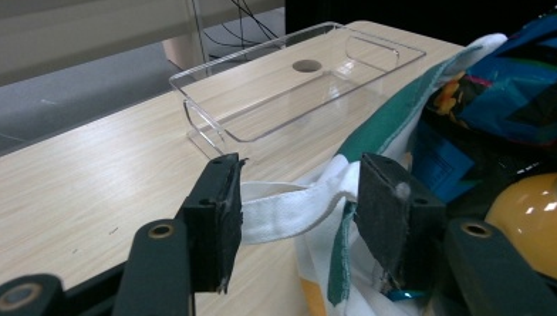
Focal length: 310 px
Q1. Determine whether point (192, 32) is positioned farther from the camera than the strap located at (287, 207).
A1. yep

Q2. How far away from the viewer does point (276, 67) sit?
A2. about 43.6 cm

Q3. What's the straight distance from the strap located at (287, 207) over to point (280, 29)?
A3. about 186.0 cm

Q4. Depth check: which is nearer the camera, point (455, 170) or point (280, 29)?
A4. point (455, 170)

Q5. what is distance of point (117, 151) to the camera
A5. about 36.4 cm

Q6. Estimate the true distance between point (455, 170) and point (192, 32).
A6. about 161.0 cm

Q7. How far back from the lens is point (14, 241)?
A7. about 27.5 cm

